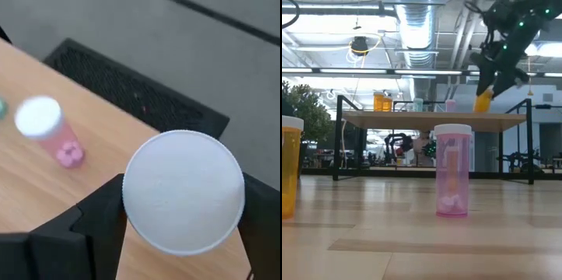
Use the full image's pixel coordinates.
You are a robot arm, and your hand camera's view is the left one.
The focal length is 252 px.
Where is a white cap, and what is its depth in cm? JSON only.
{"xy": [183, 190], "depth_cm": 8.9}
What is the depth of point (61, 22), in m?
1.340
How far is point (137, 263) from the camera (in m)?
0.162
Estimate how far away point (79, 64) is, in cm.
78.6
